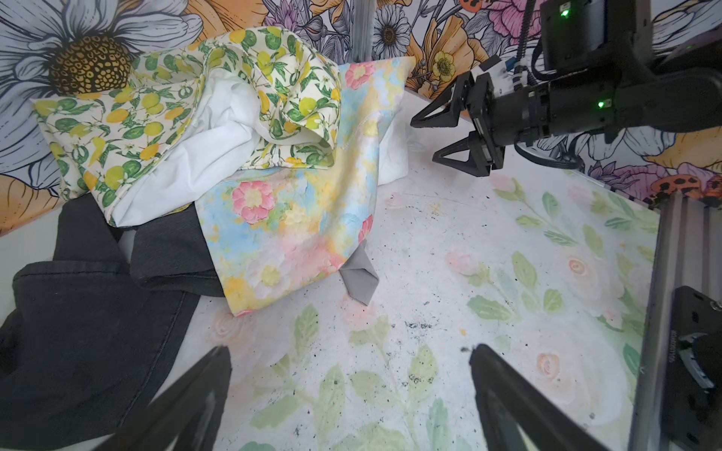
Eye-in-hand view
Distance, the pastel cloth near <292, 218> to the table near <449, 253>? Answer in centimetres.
22.3 cm
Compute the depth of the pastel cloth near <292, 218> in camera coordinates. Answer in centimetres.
28.8 cm
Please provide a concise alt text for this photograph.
Several patterned and plain fabrics lie on a floral surface, with a black robotic gripper nearby.
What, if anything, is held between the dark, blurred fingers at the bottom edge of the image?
Nothing is held between the fingers.
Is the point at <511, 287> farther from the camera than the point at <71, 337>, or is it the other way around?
the point at <511, 287>
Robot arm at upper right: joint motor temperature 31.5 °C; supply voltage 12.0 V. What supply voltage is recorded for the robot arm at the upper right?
12.0 V
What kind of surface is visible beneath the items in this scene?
A pale surface with a floral print
